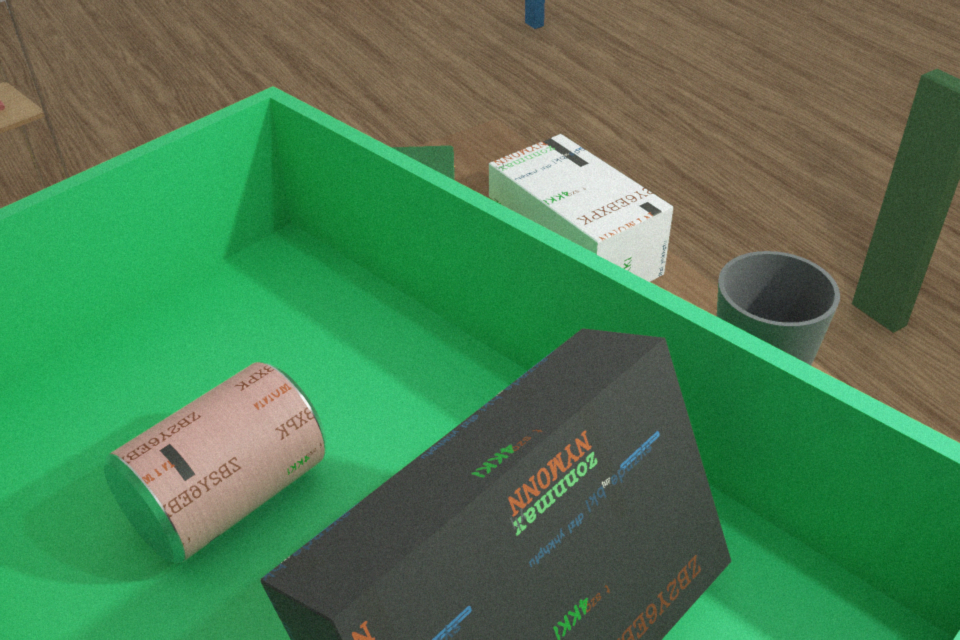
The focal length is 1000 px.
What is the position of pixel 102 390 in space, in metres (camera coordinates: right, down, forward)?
(-0.261, 0.049, 0.689)

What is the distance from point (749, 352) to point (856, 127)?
2.316 metres

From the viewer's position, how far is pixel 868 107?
2707 mm

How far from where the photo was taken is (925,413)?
1.853 m

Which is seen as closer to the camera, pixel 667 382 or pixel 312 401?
pixel 667 382

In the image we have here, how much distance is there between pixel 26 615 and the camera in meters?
0.556

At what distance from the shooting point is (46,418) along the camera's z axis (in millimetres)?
670

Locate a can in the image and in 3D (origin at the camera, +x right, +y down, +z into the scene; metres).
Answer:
[216,460], at (-0.147, 0.078, 0.554)

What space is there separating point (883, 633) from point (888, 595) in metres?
0.025

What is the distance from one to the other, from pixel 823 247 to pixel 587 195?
1643 millimetres

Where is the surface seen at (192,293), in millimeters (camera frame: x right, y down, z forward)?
(-222, -20, 767)

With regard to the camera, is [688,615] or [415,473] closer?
[415,473]

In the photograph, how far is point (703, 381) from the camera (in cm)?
57.7

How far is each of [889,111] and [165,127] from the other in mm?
1953

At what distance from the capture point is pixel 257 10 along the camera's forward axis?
10.599ft

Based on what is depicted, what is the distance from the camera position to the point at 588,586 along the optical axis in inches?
18.60

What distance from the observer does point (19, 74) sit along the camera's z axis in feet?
9.573

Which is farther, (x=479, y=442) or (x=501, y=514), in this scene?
(x=479, y=442)
